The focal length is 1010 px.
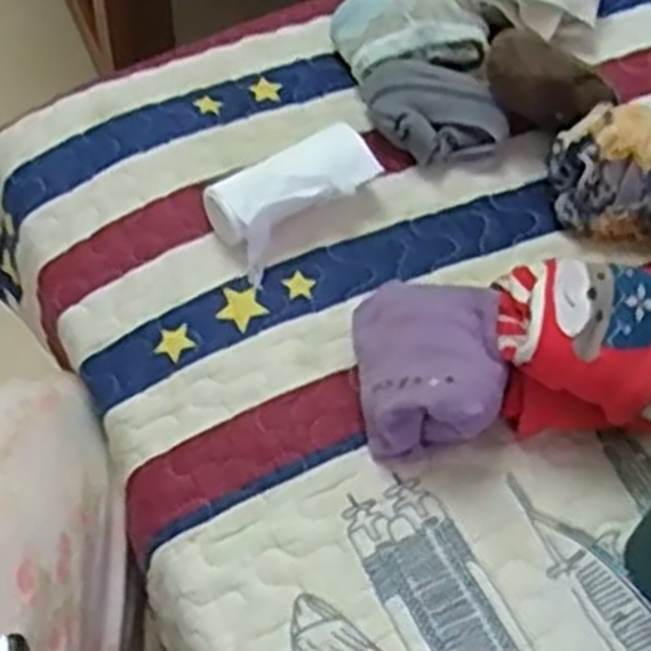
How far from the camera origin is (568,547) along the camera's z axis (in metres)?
0.457

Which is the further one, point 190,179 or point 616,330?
point 190,179

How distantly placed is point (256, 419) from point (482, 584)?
0.430 ft

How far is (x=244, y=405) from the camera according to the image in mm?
498

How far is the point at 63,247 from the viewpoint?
56.9cm

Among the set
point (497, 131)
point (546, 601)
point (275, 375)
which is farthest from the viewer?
point (497, 131)

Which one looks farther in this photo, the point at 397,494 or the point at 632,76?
the point at 632,76

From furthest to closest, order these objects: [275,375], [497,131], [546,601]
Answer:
[497,131] → [275,375] → [546,601]

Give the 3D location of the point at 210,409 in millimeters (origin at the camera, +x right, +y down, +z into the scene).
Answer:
(-57, 42, 501)

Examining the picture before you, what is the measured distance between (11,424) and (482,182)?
11.47 inches

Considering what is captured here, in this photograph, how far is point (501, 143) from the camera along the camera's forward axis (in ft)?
1.918

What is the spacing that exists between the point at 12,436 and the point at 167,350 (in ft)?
0.308

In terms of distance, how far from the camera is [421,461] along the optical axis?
1.563 feet

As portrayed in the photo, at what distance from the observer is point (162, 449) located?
499 millimetres

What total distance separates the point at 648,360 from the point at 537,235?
0.135 metres

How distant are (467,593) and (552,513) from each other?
0.183ft

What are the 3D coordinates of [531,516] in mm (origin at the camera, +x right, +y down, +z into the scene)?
(93, 86, 463)

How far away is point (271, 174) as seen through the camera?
20.78 inches

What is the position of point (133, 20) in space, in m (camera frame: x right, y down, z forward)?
(-0.205, -0.326, 1.057)

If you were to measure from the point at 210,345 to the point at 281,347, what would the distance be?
0.123 ft

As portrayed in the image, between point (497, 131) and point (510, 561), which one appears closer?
point (510, 561)

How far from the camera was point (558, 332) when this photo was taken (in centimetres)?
43.6

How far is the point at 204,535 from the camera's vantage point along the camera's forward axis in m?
0.475
